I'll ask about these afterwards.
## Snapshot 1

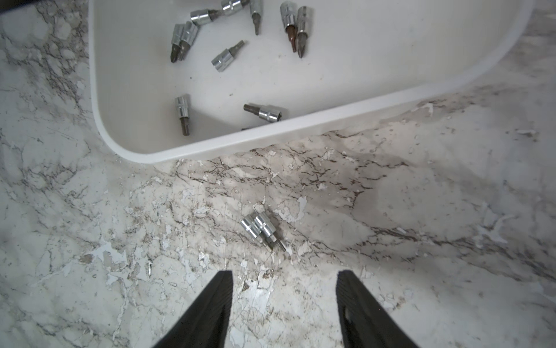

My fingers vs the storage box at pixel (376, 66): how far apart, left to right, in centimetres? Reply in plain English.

The lateral shift required before the jaws line up with the storage box at pixel (376, 66) is 7 cm to the right.

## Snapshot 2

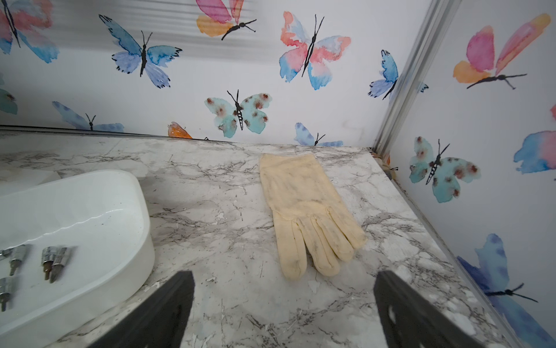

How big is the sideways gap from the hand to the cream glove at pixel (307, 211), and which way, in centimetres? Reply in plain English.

To be in line with the cream glove at pixel (307, 211), the fingertips should slide 4 cm to the right.

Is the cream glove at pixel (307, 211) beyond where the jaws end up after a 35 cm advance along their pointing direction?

no

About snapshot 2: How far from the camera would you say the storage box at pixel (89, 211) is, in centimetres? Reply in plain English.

The storage box at pixel (89, 211) lies at roughly 27 cm from the camera.

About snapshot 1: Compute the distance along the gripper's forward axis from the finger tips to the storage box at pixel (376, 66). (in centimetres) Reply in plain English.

Looking down the gripper's axis, the fingertips are behind the storage box at pixel (376, 66) by 11 cm.

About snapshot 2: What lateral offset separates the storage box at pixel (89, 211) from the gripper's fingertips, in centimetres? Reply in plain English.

Laterally, the storage box at pixel (89, 211) lies away from the gripper tips by 27 cm to the left.

